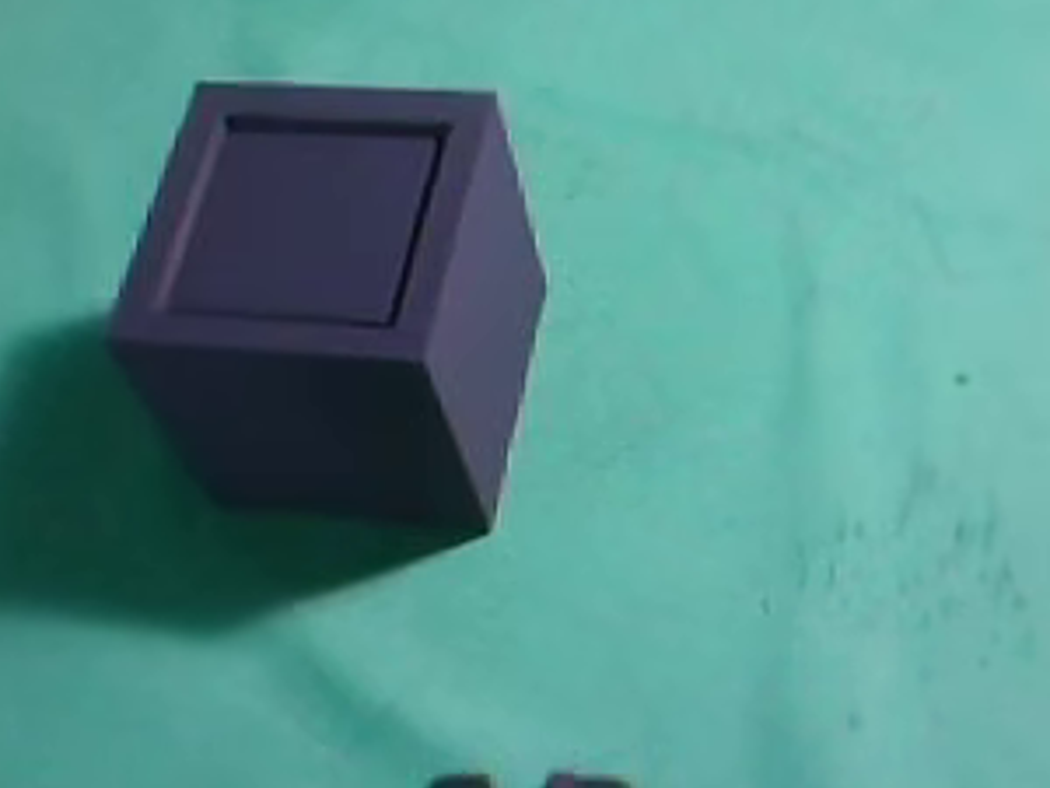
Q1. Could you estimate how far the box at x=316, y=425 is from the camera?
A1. The box at x=316, y=425 sits about 42.4cm away.

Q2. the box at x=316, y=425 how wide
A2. About 11.3cm.

